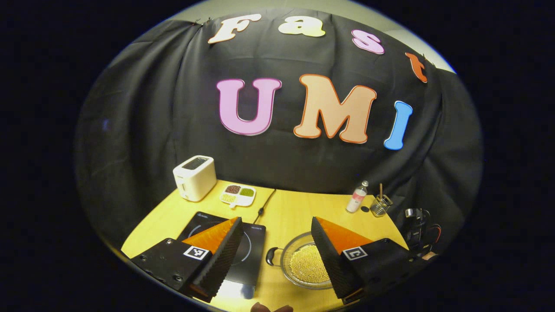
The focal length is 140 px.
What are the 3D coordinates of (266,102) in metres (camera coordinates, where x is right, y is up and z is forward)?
(-0.048, 0.256, 0.521)

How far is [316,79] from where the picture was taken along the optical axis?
448mm

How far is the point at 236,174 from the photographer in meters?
0.691

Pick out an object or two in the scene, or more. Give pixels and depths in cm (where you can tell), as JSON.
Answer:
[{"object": "white toaster", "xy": [195, 177], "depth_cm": 49.0}, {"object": "cable", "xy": [262, 209]}, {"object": "cooktop", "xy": [249, 249], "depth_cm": 32.4}, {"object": "pot", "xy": [299, 260]}]

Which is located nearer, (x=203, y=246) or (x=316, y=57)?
(x=203, y=246)

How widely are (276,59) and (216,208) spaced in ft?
2.528

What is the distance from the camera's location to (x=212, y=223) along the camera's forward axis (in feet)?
1.318

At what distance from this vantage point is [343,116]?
0.496 m

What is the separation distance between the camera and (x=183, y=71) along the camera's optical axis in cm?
47.9

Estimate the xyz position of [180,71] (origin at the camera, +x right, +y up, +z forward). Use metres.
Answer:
(-0.547, 0.552, 0.475)

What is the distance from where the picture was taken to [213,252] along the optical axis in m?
0.070

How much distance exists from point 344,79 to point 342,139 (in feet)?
0.975

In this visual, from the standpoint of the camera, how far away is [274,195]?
2.189 ft

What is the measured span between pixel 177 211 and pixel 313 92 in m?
0.802

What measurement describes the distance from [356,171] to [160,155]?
3.431 feet

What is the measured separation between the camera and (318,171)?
0.640m

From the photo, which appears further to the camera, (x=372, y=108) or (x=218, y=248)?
(x=372, y=108)

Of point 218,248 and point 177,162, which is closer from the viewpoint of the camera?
point 218,248
